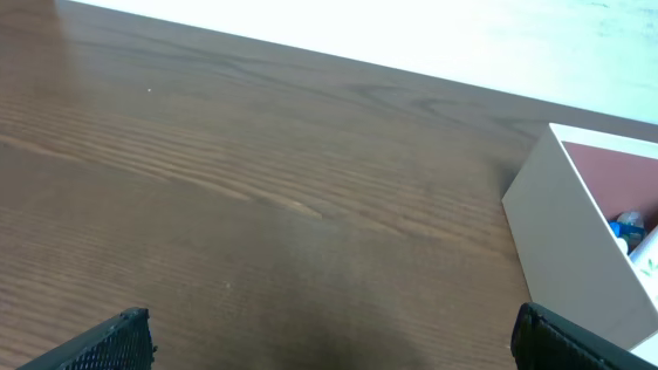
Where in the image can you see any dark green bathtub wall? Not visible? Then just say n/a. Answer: n/a
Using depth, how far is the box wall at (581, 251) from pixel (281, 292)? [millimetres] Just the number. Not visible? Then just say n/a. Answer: 201
